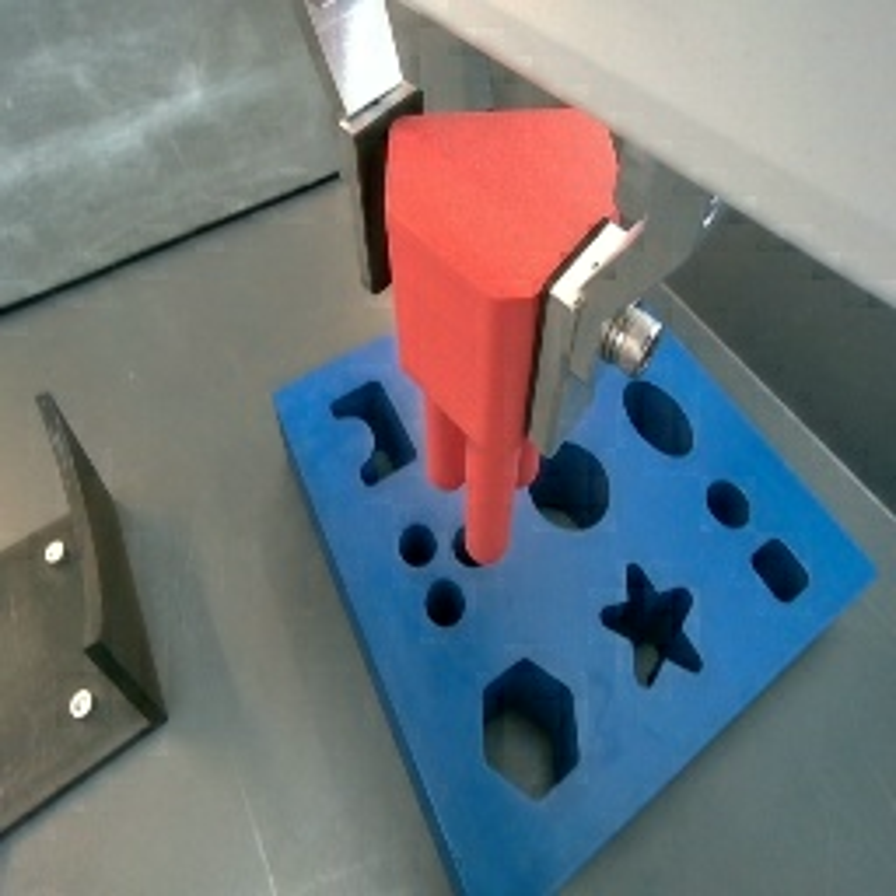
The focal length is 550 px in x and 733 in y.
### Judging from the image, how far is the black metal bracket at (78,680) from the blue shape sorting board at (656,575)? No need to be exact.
289 millimetres.

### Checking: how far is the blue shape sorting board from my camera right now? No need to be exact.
259 millimetres.

